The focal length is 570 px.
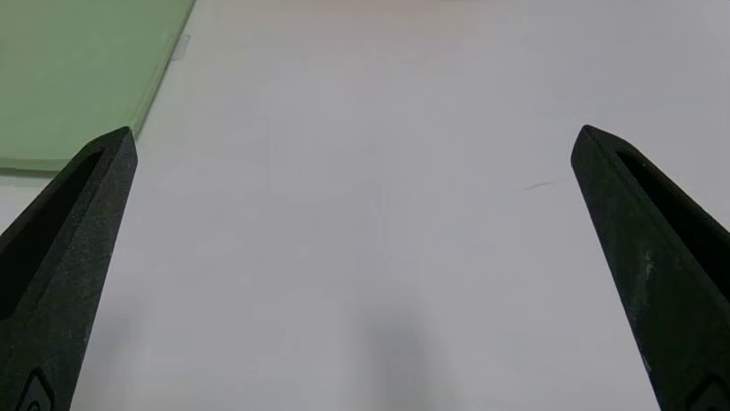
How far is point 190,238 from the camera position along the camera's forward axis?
0.235 m

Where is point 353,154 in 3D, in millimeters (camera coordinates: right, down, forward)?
(-7, -26, 285)

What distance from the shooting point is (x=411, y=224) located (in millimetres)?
256

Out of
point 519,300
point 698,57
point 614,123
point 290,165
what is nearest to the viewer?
point 519,300

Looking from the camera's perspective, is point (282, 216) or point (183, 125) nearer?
point (282, 216)

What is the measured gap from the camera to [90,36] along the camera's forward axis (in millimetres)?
331

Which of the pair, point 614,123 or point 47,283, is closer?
point 47,283

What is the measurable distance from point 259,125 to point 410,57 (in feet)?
0.379

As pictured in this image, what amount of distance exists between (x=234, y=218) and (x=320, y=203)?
1.55 inches

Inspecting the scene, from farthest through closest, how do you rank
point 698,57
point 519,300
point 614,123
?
1. point 698,57
2. point 614,123
3. point 519,300

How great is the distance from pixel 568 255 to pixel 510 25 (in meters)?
0.202

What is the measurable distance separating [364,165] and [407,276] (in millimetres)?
67

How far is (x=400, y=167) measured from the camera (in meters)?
0.282

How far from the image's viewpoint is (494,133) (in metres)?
0.308

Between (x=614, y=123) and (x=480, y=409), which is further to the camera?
(x=614, y=123)

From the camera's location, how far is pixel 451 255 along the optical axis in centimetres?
24.6

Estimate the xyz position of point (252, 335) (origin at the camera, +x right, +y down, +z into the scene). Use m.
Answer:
(-0.041, 0.047, 0.207)

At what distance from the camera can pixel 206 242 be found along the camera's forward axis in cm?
23.4

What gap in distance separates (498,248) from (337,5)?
0.739ft

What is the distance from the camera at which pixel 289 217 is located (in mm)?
250

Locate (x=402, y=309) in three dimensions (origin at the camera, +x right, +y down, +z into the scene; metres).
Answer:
(0.014, 0.039, 0.224)

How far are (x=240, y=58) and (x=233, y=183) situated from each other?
108 millimetres

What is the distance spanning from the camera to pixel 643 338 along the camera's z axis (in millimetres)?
98
